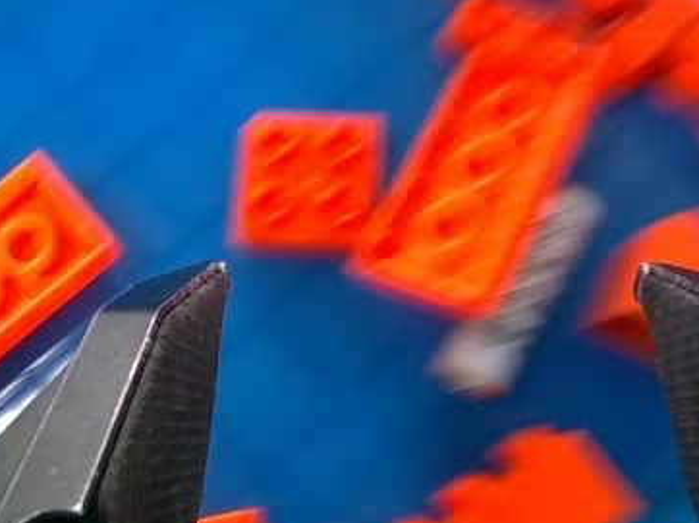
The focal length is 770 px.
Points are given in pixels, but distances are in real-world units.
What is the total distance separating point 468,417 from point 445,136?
5.9cm

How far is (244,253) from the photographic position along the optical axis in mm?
165

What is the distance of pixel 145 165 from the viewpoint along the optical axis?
0.171 meters

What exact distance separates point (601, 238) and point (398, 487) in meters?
0.067

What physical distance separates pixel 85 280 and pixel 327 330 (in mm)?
53

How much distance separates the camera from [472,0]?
0.176 metres

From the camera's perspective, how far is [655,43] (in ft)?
0.548

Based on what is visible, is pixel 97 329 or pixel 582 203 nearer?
pixel 97 329

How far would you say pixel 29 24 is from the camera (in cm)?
18.3

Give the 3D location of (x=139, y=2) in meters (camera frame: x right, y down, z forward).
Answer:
(-0.052, -0.064, 0.185)

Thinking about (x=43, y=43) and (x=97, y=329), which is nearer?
(x=97, y=329)

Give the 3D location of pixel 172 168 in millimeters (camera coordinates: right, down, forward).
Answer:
(-40, -21, 171)

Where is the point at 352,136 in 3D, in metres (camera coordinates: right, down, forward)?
(0.001, -0.028, 0.166)

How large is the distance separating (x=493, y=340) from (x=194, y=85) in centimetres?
9.0

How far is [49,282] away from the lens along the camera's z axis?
16.0cm

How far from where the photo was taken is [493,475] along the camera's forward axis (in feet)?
0.492

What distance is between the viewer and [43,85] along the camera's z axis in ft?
0.583

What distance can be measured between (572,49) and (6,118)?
13.2 centimetres

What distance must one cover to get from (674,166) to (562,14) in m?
0.043

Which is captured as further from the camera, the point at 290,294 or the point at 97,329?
the point at 290,294

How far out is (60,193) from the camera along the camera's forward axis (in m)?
0.165
